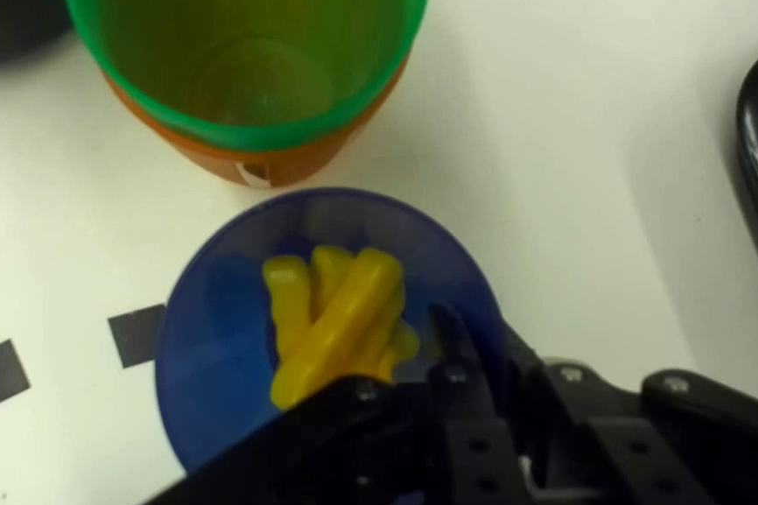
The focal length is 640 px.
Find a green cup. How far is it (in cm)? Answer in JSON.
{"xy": [251, 39], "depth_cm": 21.3}
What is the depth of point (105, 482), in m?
0.207
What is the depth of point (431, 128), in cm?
22.9
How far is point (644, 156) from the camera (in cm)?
23.3
